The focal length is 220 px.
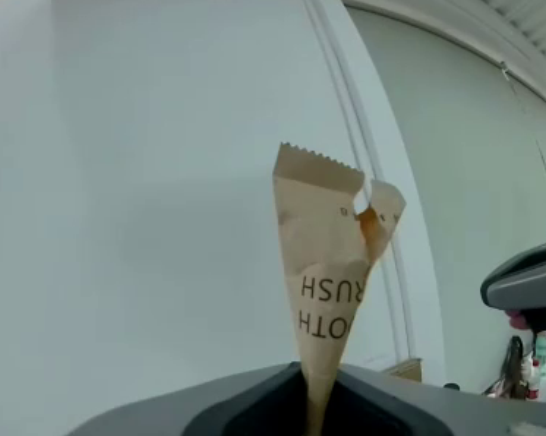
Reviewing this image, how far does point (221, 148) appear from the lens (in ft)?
1.493

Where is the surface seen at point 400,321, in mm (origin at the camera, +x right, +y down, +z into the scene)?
(273, 218, 391)

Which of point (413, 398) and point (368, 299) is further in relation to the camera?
point (368, 299)

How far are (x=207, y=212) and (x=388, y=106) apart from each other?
1.688ft

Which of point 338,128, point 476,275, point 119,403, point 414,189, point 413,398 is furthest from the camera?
point 476,275

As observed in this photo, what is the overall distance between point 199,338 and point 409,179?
560 millimetres

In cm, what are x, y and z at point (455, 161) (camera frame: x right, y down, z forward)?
(75.3, -27.1, 75.0)

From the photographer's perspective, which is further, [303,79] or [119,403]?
[303,79]

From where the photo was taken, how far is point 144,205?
16.02 inches

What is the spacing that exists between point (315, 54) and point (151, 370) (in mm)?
855

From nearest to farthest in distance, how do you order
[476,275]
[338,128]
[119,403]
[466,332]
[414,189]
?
1. [119,403]
2. [414,189]
3. [338,128]
4. [466,332]
5. [476,275]

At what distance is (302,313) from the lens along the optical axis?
0.077m

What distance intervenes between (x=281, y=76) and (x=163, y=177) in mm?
374

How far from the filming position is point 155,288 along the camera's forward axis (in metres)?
0.370

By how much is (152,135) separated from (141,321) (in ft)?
1.210

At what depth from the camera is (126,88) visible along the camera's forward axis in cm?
47.0

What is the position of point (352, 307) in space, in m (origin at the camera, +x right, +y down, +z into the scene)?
(0.028, 0.032, 0.072)

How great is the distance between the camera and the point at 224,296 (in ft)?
1.249

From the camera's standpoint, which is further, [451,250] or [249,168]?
[451,250]

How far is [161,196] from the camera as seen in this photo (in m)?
0.415

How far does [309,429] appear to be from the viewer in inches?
2.99

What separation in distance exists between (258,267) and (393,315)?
307mm

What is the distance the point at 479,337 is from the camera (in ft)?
1.866
